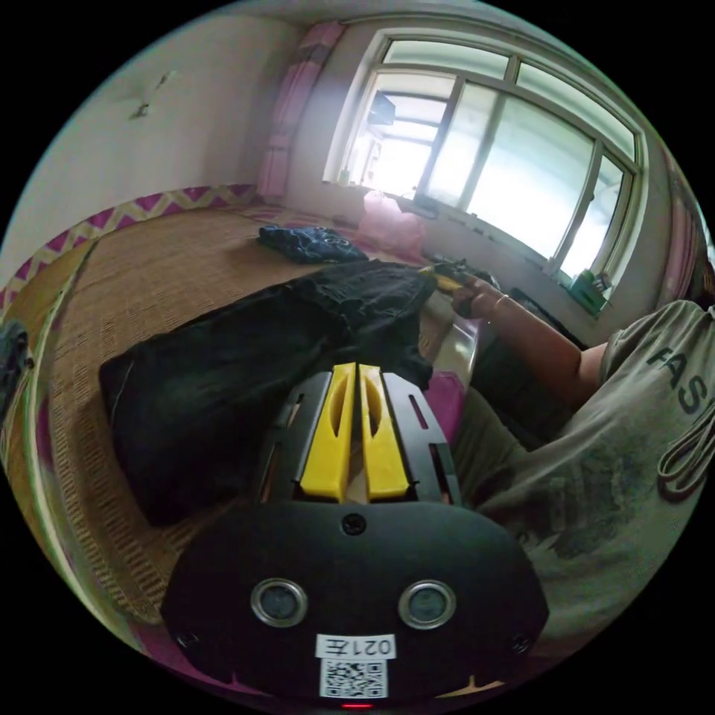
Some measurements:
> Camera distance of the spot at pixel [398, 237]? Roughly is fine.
43 in
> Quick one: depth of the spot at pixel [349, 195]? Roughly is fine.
57 in
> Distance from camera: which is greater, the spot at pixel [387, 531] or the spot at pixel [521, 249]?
the spot at pixel [521, 249]
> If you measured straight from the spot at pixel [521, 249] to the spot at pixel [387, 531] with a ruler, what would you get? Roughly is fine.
75 in
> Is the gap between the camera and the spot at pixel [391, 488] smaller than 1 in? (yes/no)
no
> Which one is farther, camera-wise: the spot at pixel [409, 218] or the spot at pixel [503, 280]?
the spot at pixel [503, 280]
